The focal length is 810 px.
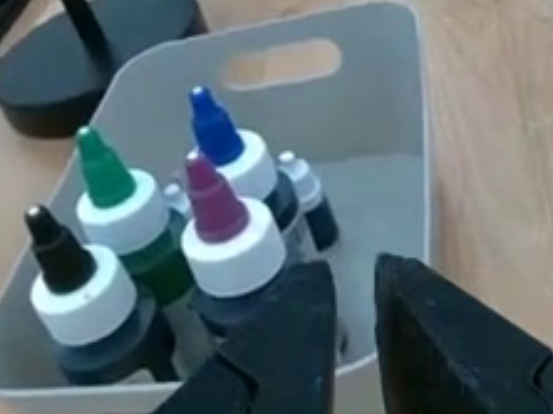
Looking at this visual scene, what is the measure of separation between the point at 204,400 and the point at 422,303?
31mm

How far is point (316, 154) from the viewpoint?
1.311 ft

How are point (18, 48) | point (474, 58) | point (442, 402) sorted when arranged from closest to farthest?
point (442, 402) < point (474, 58) < point (18, 48)

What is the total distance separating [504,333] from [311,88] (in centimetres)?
30.2

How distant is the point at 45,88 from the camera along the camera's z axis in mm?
510

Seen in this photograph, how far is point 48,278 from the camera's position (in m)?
0.228

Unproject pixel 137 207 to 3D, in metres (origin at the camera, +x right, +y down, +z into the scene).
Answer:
(-0.044, 0.000, 0.252)

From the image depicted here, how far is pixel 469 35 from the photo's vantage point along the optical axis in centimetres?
45.9

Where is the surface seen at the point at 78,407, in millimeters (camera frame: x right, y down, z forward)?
(-57, 57, 235)

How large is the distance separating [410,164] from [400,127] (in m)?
0.018

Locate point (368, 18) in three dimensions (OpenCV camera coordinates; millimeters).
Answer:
(40, -82, 345)

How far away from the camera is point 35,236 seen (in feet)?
0.732

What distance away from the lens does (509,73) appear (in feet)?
1.378

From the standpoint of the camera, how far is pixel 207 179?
0.719ft

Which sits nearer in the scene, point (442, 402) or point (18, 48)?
point (442, 402)

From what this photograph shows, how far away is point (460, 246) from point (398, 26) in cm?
9.8

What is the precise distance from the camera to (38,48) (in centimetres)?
56.3

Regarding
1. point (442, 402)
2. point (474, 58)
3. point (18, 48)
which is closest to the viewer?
point (442, 402)

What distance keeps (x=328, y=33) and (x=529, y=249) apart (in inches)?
4.96

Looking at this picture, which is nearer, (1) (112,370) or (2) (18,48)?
(1) (112,370)

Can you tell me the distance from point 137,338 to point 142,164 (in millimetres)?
147

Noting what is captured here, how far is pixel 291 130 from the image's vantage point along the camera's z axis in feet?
1.286
